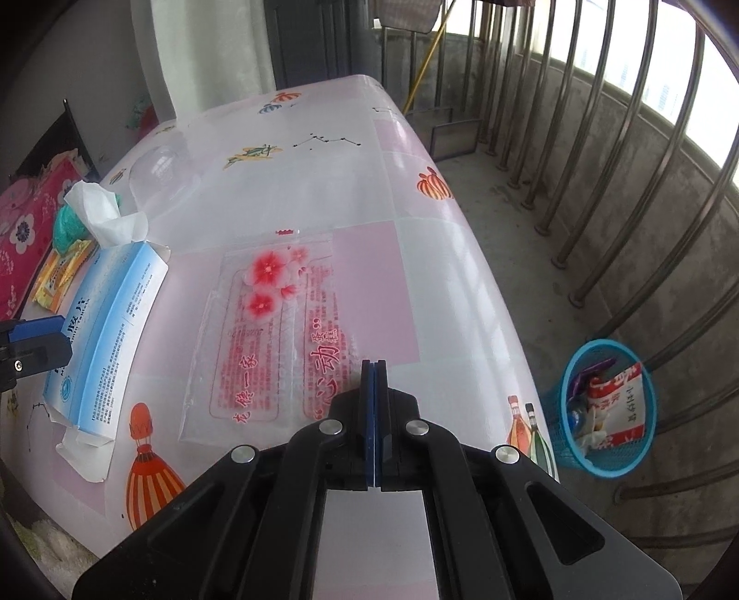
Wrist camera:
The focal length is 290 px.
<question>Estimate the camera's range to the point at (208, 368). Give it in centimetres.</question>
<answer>11.2 cm, roughly.</answer>
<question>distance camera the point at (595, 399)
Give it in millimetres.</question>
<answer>The point at (595, 399) sits about 361 mm away.</answer>
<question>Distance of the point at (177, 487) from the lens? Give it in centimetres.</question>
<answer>Maybe 7.8 cm.</answer>
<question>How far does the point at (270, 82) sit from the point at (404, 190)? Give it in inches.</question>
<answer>It's about 35.0 in.</answer>
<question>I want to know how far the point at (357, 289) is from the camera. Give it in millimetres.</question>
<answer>133 mm.</answer>
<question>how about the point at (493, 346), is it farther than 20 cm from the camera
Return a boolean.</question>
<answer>false</answer>
